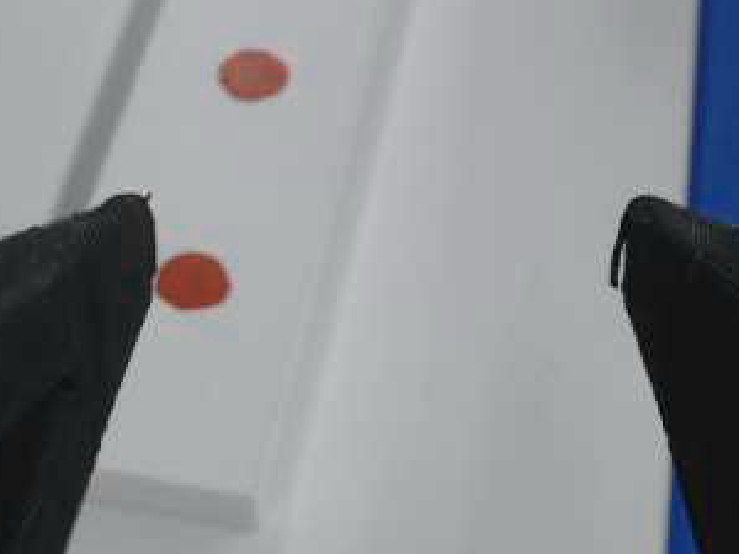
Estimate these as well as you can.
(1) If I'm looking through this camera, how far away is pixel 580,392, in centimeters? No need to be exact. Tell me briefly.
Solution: It's roughly 36cm from the lens.
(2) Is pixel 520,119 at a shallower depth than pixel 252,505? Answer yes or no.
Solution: No.
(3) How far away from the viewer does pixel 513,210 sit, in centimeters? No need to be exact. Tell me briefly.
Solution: That's 39cm.
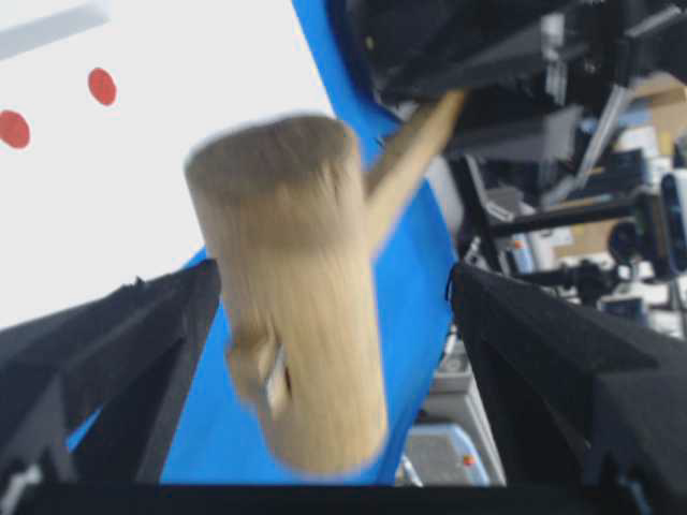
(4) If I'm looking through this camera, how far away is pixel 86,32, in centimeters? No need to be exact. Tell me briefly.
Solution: It's roughly 35cm from the lens.
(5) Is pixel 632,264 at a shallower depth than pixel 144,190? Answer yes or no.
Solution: No.
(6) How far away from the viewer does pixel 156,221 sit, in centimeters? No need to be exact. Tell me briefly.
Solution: That's 39cm.
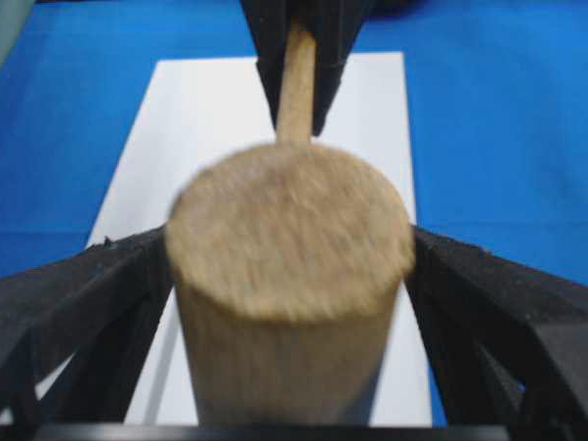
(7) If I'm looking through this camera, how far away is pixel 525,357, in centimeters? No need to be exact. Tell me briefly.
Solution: It's roughly 9cm from the lens.
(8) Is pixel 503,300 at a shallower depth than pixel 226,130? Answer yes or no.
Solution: Yes.
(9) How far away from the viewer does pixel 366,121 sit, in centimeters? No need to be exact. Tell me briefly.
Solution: That's 49cm.
